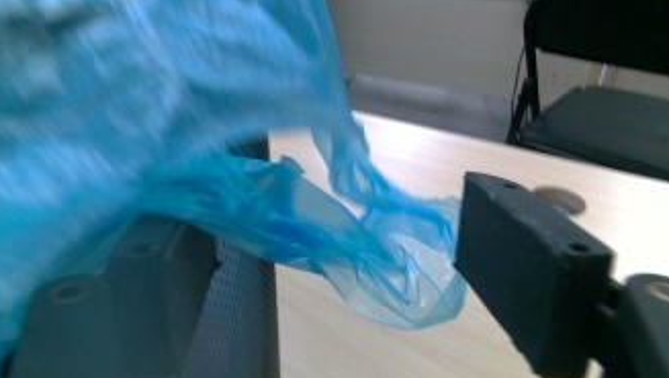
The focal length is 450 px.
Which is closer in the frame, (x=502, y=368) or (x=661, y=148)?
(x=502, y=368)

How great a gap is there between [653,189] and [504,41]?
1.274 meters

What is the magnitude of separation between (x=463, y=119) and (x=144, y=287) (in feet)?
6.935

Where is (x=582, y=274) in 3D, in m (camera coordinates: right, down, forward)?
(0.037, 0.013, 0.071)

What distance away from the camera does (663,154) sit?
942mm

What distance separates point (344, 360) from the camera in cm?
31.5

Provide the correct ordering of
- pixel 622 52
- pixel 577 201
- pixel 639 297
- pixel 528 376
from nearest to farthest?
1. pixel 639 297
2. pixel 528 376
3. pixel 577 201
4. pixel 622 52

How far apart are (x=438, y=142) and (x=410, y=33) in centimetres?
132.5

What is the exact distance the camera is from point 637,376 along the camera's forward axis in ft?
0.209

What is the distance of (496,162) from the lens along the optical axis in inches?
20.38

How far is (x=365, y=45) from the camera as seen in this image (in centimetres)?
188.0

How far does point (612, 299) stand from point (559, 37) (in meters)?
0.980

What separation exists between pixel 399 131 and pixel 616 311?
1.722 feet

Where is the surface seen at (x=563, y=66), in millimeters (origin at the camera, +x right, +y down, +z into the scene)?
(725, -392, 1462)

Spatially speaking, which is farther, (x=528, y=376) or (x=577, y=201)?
(x=577, y=201)

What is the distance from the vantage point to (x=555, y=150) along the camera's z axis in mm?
1006

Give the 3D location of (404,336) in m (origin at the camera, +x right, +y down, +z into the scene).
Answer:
(0.049, 0.106, 0.330)

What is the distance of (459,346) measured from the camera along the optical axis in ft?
1.057

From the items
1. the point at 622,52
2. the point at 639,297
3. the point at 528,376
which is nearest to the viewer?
the point at 639,297

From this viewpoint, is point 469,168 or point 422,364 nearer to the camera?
point 422,364

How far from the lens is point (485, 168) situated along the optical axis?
1.667 ft

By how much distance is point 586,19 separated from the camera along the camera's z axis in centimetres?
84.1

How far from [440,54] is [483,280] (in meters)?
1.772
